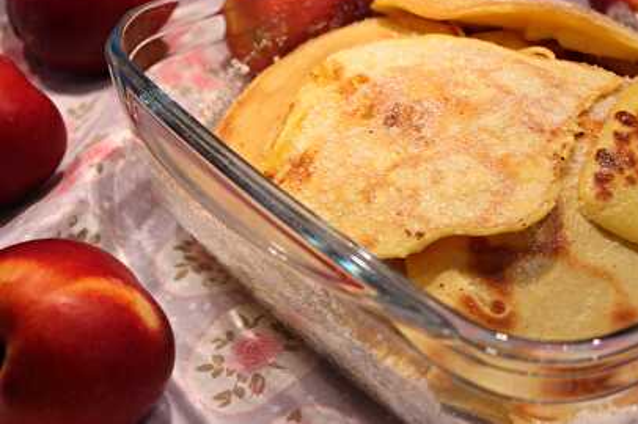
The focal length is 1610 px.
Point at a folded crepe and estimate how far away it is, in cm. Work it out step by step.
Position in the image: (431, 138)
Opposite edges: (258, 167), (619, 82)
Size in pixels = sqrt((619 - 258)^2 + (167 - 82)^2) = 371 px
Physical size ≈ 13.6 cm
Distance = focal length * physical size / size in pixels = 1610 * 13.6 / 371 = 59.0 cm
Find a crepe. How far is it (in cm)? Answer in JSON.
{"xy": [546, 27], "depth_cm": 65.6}
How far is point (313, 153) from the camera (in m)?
0.588
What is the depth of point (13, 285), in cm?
55.2
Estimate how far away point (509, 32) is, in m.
0.668
